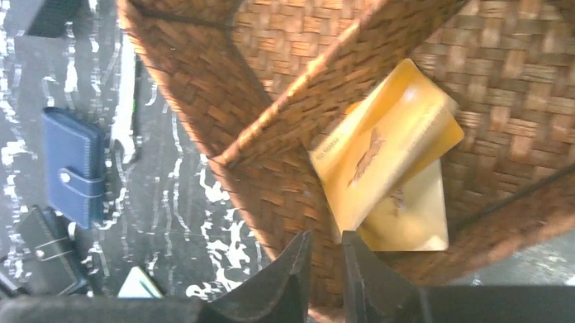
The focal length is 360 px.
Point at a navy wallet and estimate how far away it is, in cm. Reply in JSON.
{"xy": [73, 139], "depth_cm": 32.4}
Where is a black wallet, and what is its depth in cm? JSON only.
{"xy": [51, 266], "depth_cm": 41.4}
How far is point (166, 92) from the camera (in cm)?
16.8
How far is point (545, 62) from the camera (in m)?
0.16
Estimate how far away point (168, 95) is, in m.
0.17
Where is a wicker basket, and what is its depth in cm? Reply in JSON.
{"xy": [558, 60], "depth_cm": 15.9}
